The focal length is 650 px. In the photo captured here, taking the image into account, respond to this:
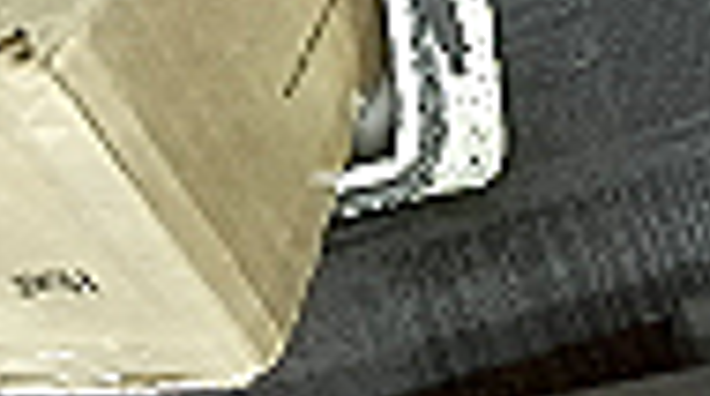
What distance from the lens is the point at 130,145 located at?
18.6 centimetres

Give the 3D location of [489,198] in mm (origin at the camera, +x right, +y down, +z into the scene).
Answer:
(96, 0, 455)

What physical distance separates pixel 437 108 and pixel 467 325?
8.45 inches

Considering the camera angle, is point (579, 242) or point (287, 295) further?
point (579, 242)

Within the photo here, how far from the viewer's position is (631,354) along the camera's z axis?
1.373 feet

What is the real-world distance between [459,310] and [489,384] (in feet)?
0.18

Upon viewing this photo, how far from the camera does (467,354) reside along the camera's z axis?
46.5 centimetres

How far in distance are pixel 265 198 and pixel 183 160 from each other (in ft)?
0.15

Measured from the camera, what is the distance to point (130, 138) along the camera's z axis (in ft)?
0.61

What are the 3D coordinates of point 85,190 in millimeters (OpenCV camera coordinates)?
(-71, -2, 184)

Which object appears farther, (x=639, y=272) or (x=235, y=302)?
(x=639, y=272)

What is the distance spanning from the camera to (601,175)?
1.391ft

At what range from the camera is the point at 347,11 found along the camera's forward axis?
324mm

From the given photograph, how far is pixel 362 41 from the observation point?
34.0 cm

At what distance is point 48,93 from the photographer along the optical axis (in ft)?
0.55

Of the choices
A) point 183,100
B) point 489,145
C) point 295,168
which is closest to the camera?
point 183,100

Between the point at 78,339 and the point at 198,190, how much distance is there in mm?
79

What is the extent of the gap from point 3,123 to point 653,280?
37.9cm

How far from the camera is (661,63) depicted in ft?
1.33

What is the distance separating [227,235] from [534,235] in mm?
275

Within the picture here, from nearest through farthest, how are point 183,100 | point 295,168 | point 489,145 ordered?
point 183,100
point 295,168
point 489,145

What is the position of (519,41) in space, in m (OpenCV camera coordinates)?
(0.115, -0.110, 0.443)

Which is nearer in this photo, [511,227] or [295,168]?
[295,168]
